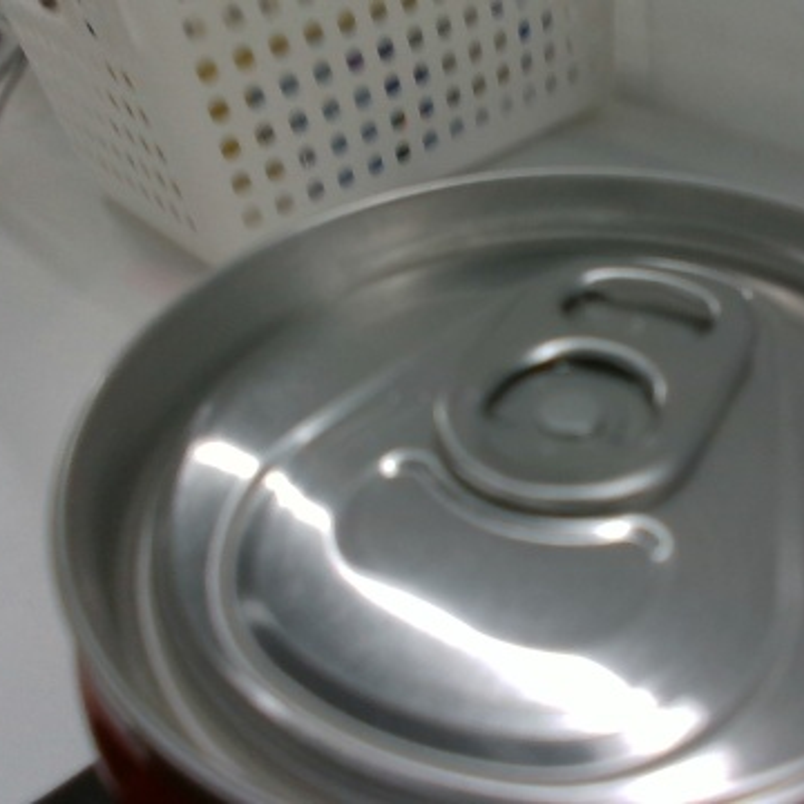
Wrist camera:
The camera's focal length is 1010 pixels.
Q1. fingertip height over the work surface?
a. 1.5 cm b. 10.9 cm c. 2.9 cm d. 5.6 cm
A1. b. 10.9 cm

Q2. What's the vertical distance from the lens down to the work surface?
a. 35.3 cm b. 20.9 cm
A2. b. 20.9 cm

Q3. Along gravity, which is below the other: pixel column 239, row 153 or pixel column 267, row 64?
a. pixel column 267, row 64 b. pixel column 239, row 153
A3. b. pixel column 239, row 153

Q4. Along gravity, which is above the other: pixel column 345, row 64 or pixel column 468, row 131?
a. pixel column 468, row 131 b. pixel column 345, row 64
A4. b. pixel column 345, row 64

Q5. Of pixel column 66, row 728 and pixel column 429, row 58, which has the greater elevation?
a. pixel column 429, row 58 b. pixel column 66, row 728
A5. a. pixel column 429, row 58

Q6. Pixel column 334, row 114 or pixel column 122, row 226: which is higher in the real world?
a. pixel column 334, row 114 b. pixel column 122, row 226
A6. a. pixel column 334, row 114

